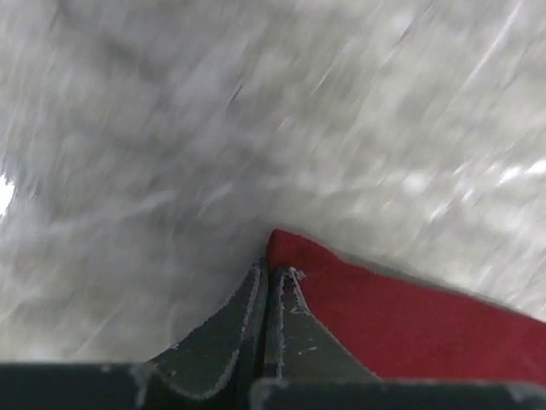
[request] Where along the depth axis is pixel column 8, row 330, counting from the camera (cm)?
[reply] around 13.8 centimeters
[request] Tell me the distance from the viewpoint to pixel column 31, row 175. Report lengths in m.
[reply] around 0.125 meters
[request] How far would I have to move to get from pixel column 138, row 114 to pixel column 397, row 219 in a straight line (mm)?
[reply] around 83 millimeters
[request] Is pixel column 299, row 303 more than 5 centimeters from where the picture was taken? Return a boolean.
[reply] true
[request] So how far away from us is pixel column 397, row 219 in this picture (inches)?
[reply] around 6.3 inches
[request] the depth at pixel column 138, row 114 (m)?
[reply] around 0.127 meters
